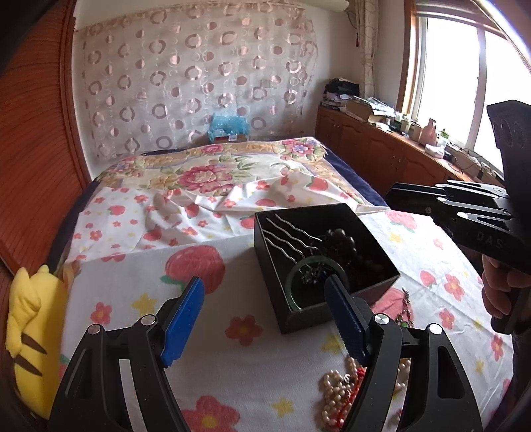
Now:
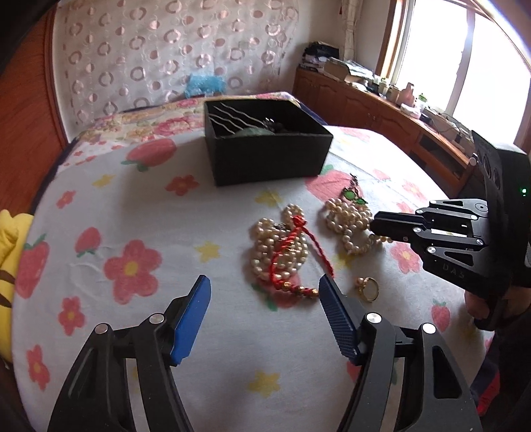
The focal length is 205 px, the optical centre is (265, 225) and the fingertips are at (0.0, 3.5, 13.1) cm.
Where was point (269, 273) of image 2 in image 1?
[335, 419]
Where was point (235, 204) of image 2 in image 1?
[303, 356]
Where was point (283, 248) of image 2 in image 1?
[348, 401]
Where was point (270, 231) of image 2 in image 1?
[338, 388]
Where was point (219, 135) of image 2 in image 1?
[279, 269]
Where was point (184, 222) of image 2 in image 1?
[255, 379]
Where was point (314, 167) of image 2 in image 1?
[374, 300]
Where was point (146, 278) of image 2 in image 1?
[228, 430]
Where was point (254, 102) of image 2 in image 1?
[312, 213]
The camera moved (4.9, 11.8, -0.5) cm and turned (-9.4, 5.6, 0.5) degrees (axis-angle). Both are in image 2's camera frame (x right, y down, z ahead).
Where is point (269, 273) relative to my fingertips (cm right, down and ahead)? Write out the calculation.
Same point in image 1: (335, 419)
Lens distortion: too large to triangulate
Depth ≈ 14.6 cm
Right of the camera = (x - centre x) · depth / focal length = (269 - 265) · 14.6 / 205 = 0.3 cm
Down from the camera = (y - centre y) · depth / focal length = (273 - 225) · 14.6 / 205 = 3.4 cm
From the fingertips = (right, down, depth) - fingertips = (0.3, 3.4, 14.6) - (0.0, 3.5, 13.1) = (0.3, -0.1, 1.5) cm
Between the fingers? maybe
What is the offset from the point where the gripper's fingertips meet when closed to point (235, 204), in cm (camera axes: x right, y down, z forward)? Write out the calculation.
Same point in image 1: (303, 356)
Lens distortion: too large to triangulate
Depth ≈ 19.3 cm
Right of the camera = (x - centre x) · depth / focal length = (235 - 265) · 19.3 / 205 = -2.8 cm
Down from the camera = (y - centre y) · depth / focal length = (204 - 225) · 19.3 / 205 = -2.0 cm
From the fingertips = (right, down, depth) - fingertips = (-2.8, -2.0, 19.3) - (0.0, 3.5, 13.1) = (-2.8, -5.5, 6.2) cm
Between the fingers? no
